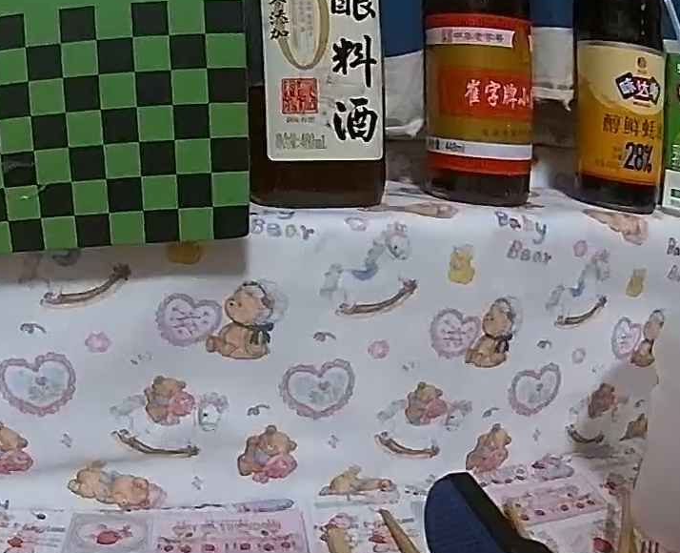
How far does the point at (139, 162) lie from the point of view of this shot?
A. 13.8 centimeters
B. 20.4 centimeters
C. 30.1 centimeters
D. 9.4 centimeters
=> B
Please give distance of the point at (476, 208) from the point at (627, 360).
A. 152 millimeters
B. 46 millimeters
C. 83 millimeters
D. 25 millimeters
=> A
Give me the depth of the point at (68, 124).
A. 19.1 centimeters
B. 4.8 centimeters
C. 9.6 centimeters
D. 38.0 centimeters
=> A
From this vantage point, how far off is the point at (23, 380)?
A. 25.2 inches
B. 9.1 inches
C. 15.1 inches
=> B
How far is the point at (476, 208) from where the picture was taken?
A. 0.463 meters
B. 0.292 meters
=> B
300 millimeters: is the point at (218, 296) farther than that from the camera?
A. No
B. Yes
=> A
